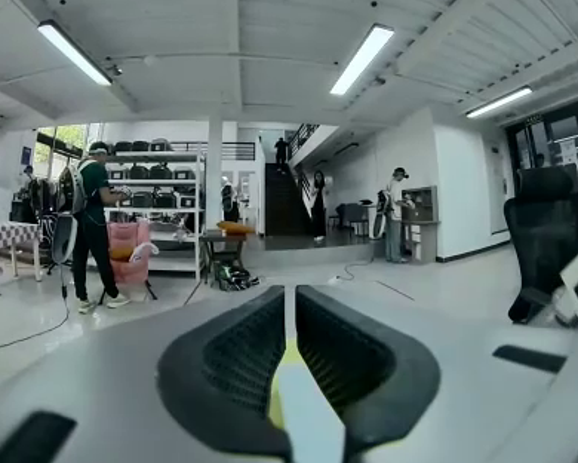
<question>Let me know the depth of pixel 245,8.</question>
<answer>Pixel 245,8 sits about 1358 mm away.</answer>
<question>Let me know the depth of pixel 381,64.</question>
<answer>Pixel 381,64 sits about 2215 mm away.</answer>
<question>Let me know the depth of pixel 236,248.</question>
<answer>Pixel 236,248 sits about 3599 mm away.</answer>
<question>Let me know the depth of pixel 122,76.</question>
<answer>Pixel 122,76 sits about 2155 mm away.</answer>
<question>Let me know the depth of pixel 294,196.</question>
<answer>Pixel 294,196 sits about 5454 mm away.</answer>
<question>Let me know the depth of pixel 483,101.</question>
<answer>Pixel 483,101 sits about 2642 mm away.</answer>
